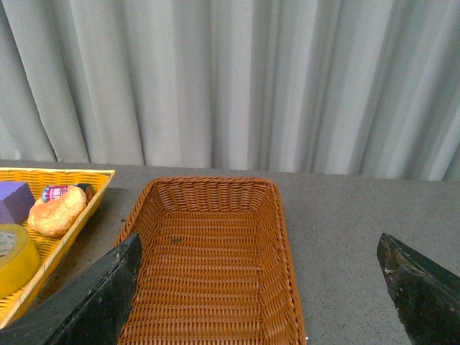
Q1. Gripper needs to go left or right to reach the tape near 19,258?
A1. left

Q2. Gripper needs to go left or right to reach the brown basket near 216,283?
A2. left

Q3. the depth at the brown basket near 216,283 in cm? A rough figure will do.
A3. 40

